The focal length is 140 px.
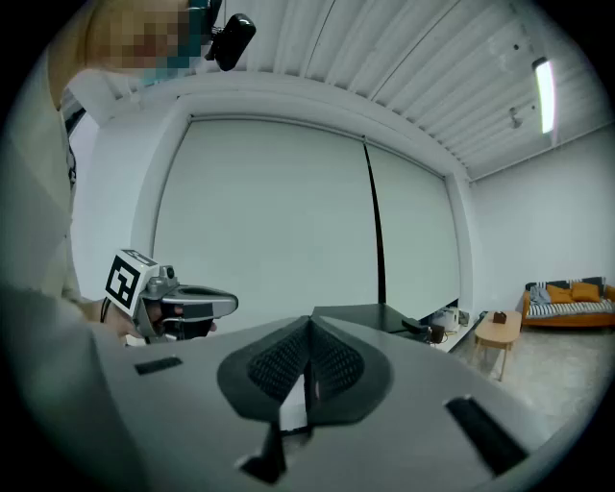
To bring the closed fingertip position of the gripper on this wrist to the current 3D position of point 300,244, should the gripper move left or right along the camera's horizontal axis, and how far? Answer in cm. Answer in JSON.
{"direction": "left", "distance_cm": 6.6}

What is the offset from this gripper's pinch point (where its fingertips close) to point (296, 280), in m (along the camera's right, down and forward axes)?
(-0.091, 0.182, 0.883)

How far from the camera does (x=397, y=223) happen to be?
1.310 meters

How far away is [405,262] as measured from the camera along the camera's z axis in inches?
50.11

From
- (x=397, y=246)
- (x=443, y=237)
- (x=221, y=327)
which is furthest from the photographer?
(x=443, y=237)

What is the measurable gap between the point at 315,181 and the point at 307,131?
583 mm

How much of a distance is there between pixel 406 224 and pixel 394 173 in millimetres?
611

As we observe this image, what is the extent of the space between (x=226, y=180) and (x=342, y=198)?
3.054ft

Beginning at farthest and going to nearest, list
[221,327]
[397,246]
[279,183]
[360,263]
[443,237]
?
1. [443,237]
2. [397,246]
3. [360,263]
4. [279,183]
5. [221,327]

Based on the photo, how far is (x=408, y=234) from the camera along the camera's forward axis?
52.91 inches

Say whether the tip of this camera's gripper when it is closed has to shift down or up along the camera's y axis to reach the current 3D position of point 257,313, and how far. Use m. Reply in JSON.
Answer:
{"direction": "down", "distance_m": 0.395}

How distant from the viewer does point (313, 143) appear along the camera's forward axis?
46.41 inches

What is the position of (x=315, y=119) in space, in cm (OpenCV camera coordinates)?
(4.9, -122.1, 113.5)

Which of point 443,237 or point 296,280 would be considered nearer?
point 296,280

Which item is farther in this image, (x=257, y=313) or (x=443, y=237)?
(x=443, y=237)

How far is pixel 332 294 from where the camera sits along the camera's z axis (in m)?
1.054

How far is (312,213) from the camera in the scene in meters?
1.086

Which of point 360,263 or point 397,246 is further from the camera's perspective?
point 397,246

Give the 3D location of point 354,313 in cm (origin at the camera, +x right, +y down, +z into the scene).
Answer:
(19.1, 29.5, 58.8)

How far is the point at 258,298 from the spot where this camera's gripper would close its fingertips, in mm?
910

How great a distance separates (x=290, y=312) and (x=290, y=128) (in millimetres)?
1582

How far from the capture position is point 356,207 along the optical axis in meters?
1.209

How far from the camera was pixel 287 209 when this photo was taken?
1035 mm

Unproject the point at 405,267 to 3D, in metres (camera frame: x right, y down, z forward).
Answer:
(0.923, 0.208, 1.266)

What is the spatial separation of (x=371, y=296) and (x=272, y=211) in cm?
105.3

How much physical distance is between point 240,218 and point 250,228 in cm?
9.7

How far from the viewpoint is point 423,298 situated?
1.310 meters
